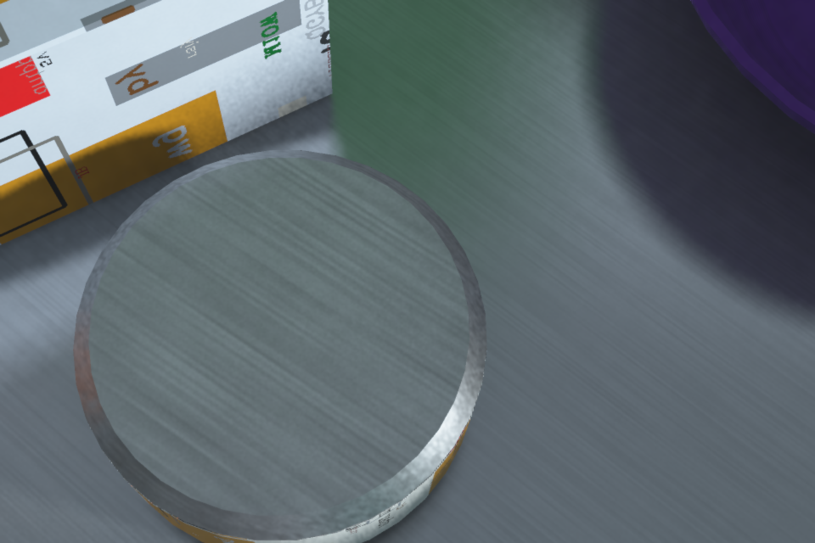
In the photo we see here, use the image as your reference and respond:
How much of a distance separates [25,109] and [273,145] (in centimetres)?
6.9

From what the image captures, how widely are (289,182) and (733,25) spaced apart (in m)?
0.123

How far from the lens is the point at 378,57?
0.951 feet

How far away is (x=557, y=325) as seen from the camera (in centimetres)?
26.3

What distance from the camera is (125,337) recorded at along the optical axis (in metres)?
0.222

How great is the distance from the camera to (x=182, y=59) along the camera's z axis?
0.783 ft

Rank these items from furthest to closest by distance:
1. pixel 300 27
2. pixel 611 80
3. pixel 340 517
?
pixel 611 80 → pixel 300 27 → pixel 340 517

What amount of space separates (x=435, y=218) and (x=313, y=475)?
6.1 cm

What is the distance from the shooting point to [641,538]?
24.5cm

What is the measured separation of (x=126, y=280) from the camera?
0.742 feet

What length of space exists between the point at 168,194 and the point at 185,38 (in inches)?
1.31

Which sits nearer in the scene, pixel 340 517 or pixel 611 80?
pixel 340 517

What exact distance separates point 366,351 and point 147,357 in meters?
0.044

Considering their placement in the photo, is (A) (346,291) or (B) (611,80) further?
(B) (611,80)

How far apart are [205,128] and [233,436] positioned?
0.086 metres

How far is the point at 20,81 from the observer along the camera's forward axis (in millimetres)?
217

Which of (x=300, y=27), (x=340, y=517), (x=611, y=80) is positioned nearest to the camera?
(x=340, y=517)

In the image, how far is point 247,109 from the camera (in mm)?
270

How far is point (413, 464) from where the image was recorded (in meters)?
0.215

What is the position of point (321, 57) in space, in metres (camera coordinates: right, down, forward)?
(-0.021, -0.052, 0.267)

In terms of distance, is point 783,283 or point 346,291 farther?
point 783,283

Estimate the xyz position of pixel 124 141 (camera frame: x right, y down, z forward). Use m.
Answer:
(-0.065, -0.030, 0.254)

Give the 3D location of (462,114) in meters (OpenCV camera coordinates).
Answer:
(0.014, -0.040, 0.284)
